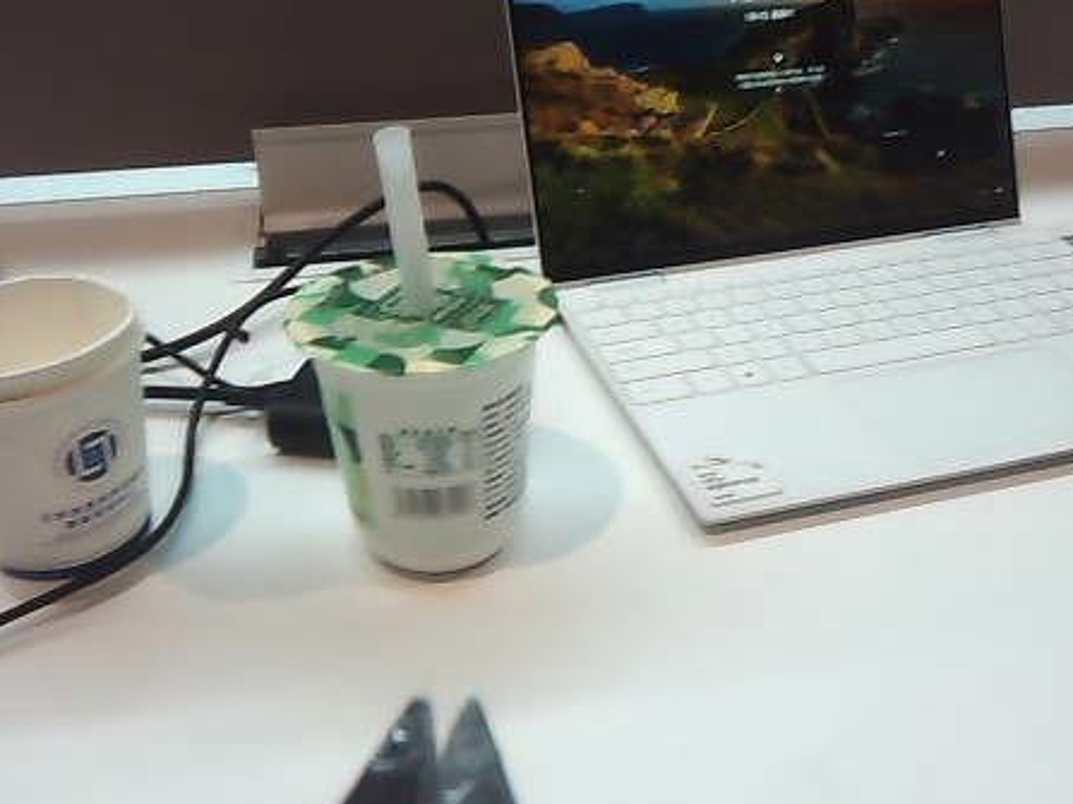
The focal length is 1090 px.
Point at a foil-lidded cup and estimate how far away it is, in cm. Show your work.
Position in the image: (421, 423)
Edges: (288, 329), (531, 372)
Size in pixels = √((531 - 288)² + (372 - 329)²) = 247 px
Physical size ≈ 8.0 cm
Distance from the camera = focal length × physical size / size in pixels = 1090 × 8.0 / 247 = 35.3 cm
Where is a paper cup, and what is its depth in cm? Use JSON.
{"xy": [25, 418], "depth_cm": 34.2}
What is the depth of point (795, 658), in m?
0.350
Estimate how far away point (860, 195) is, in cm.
62.8
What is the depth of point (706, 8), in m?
0.598
